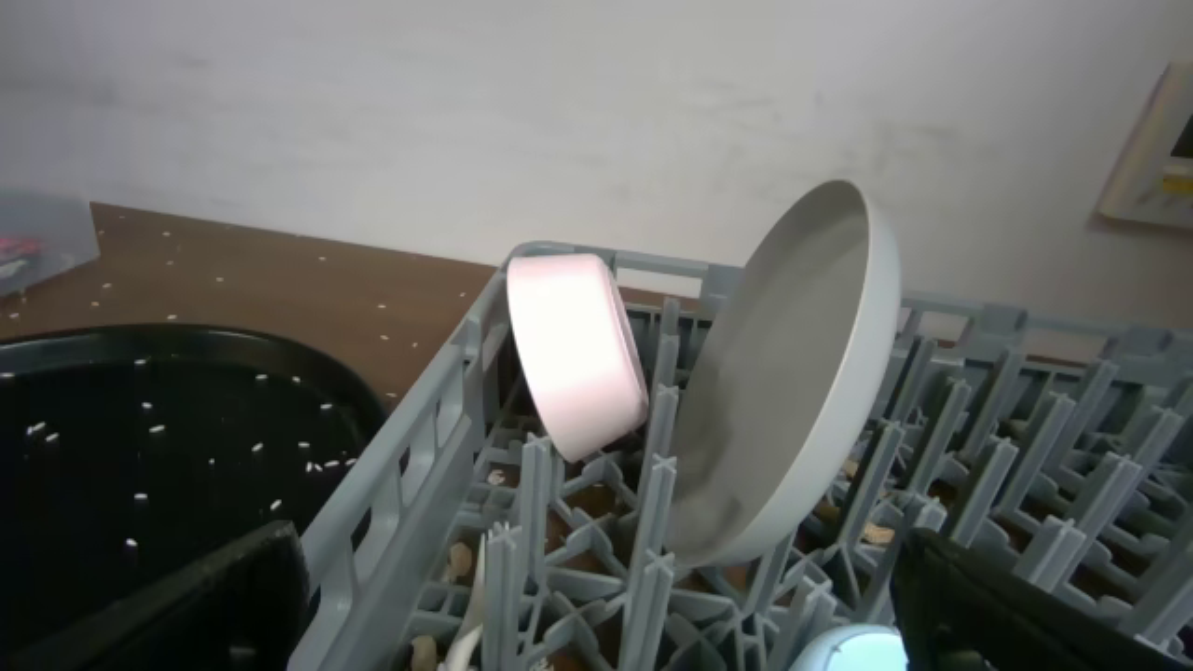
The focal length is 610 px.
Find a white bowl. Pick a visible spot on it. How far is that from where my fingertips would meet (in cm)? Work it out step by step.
Where the fingertips would meet: at (590, 557), depth ≈ 9.5 cm
White bowl: at (578, 353), depth ≈ 29.0 cm
Ahead = object depth − fingertip depth = 29.0 − 9.5 = 19.5 cm
Right of the fingertips ≈ -0.6 cm
Down from the fingertips ≈ -2.6 cm
Distance = √(ahead² + right² + down²) = √(19.5² + (-0.6)² + (-2.6)²) = 19.7 cm
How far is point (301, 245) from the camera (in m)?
0.659
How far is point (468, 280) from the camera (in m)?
0.620
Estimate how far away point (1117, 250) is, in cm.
53.6
